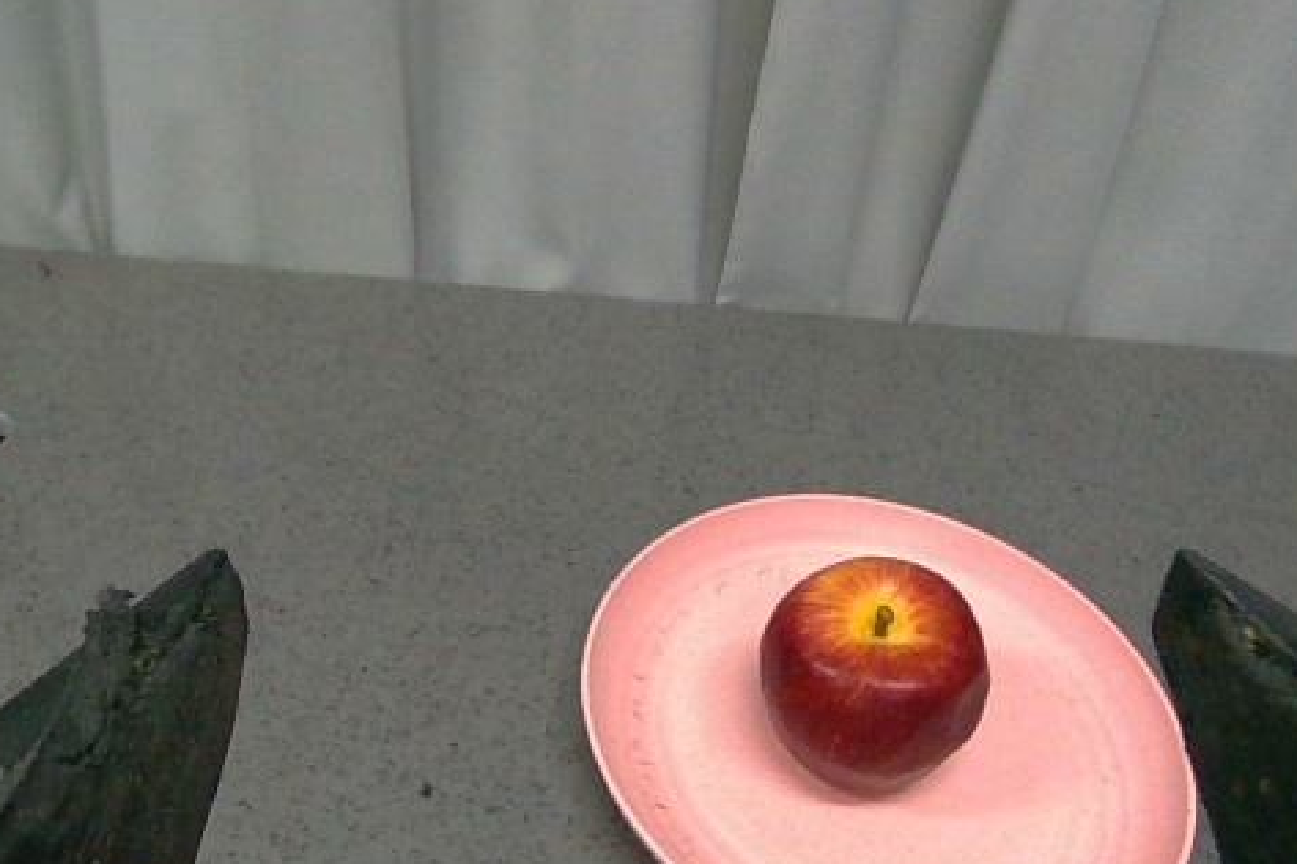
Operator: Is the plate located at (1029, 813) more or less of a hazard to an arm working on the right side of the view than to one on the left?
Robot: more
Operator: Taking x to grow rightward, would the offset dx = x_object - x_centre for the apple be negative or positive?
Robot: positive
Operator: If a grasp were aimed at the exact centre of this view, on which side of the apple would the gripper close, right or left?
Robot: left
